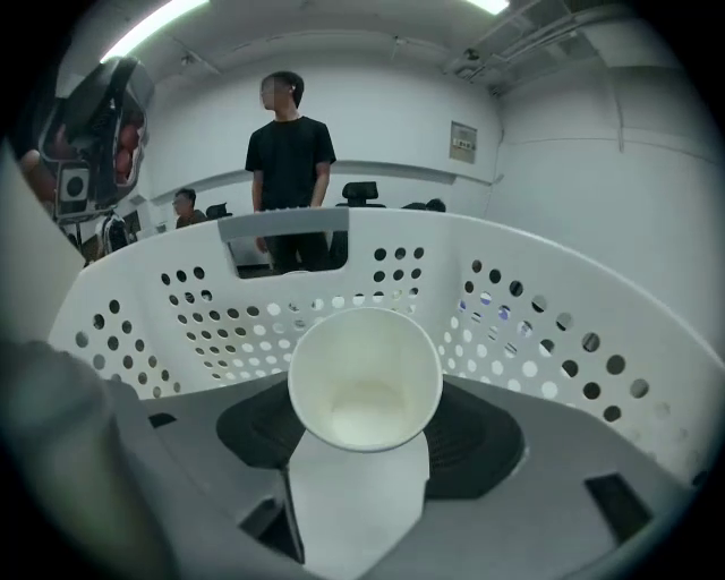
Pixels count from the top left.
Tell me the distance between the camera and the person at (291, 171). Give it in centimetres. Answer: 77
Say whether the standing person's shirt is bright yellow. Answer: No, it isn't.
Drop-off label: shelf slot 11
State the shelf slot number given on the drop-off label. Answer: Slot 11
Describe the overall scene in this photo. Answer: A fisheye view shows a pale cup held in front of the camera, with a white plastic basket full of round holes behind it. Beyond the basket, a person in a black T-shirt stands in a white-walled room with bright ceiling lights. Another person is visible farther back on the left, and robotic-looking equipment is at the upper left.
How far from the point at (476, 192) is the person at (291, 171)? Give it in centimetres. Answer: 279
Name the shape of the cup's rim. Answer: Round
